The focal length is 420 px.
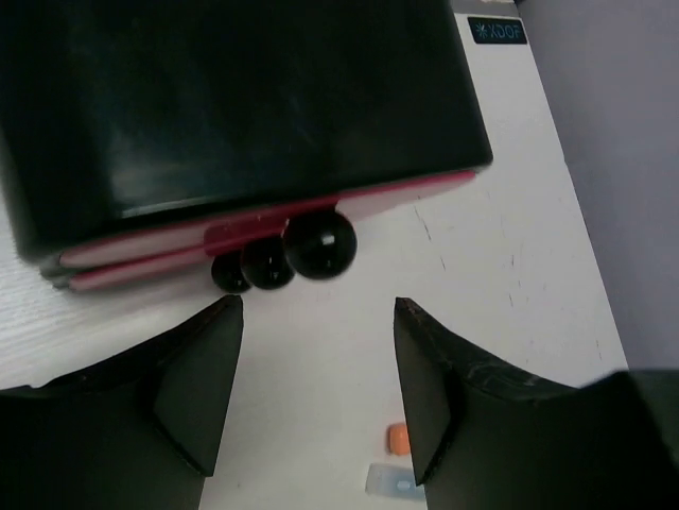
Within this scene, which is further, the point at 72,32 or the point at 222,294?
the point at 222,294

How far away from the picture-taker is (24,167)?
10.7 centimetres

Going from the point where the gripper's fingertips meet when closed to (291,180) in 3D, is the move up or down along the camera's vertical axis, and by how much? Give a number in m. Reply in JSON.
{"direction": "up", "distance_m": 0.042}

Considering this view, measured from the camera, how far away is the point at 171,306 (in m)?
0.282

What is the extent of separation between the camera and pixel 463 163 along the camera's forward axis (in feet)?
0.585

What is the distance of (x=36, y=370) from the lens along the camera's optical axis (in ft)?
0.789

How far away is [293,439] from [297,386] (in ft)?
0.127

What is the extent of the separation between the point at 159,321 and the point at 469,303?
29.4cm

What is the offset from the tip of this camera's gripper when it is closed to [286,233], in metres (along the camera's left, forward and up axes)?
(0.013, 0.018, 0.027)

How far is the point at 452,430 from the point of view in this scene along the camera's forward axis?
7.6 cm

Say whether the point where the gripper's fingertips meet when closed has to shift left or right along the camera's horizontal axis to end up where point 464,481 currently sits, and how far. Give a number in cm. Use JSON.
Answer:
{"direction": "right", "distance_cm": 2.9}

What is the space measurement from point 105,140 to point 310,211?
0.074 m

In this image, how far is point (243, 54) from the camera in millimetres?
132

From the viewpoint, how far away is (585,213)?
58.4 cm

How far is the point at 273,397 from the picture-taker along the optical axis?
309mm

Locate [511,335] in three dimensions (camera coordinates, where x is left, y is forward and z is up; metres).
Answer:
(-0.195, 0.448, -0.082)

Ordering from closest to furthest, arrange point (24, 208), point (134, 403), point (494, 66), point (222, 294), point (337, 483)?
point (134, 403)
point (24, 208)
point (222, 294)
point (337, 483)
point (494, 66)

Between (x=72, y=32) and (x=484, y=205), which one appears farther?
(x=484, y=205)

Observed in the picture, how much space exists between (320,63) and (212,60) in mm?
39

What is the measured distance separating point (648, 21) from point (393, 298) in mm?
439

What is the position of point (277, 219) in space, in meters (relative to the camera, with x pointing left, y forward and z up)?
(0.021, 0.164, 0.016)

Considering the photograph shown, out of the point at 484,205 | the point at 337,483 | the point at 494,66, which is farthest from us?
the point at 494,66

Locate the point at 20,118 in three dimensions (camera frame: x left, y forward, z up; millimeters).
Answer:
(80, 106, 36)

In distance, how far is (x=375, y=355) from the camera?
0.358 metres

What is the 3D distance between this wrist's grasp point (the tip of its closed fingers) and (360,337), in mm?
211

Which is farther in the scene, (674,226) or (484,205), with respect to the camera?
(674,226)
